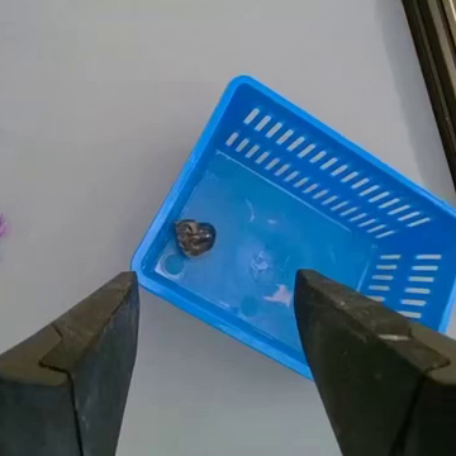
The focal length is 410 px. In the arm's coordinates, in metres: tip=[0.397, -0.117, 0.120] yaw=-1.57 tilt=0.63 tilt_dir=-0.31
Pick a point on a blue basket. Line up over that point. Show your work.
Blue basket: at (309, 208)
Where the gripper would land: (168, 308)
Error right in the picture ≈ 0.100 m
Error up in the picture ≈ 0.066 m
Picture right, in the arm's axes = (cos(yaw), sin(yaw)) = (cos(-1.57), sin(-1.57)) = (0.001, -1.000)
Picture up, in the arm's axes = (-sin(yaw), cos(yaw)) = (1.000, 0.001)
Move = error right · picture right + error up · picture up = 0.100 · (0.001, -1.000) + 0.066 · (1.000, 0.001) = (0.066, -0.100) m
Goal = tip + move = (0.397, -0.117) + (0.066, -0.100) = (0.463, -0.217) m
Length of the move = √(0.066² + (-0.100)²) = 0.120 m
Lined up to begin with (within 0.02 m)? 0.120 ≥ 0.02, so no
